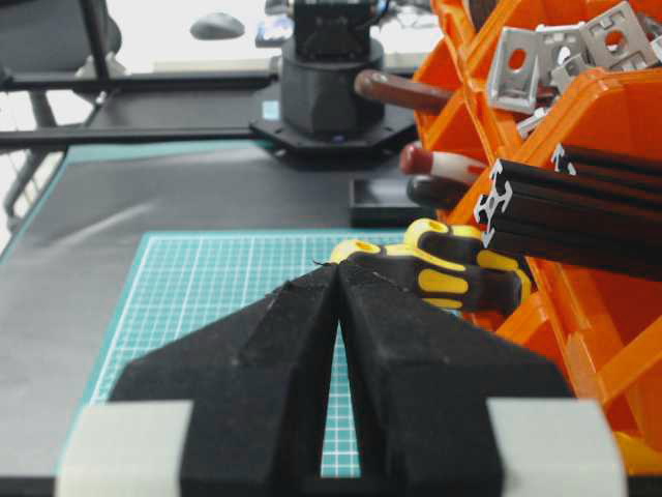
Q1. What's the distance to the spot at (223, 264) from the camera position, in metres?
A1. About 0.578 m

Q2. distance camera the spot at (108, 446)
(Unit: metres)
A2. About 0.066 m

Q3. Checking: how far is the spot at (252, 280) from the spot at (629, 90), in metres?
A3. About 0.395 m

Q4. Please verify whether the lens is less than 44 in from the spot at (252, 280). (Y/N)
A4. Y

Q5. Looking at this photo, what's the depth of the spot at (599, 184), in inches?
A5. About 7.3 in

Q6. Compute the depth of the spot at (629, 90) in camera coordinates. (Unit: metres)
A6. About 0.204 m

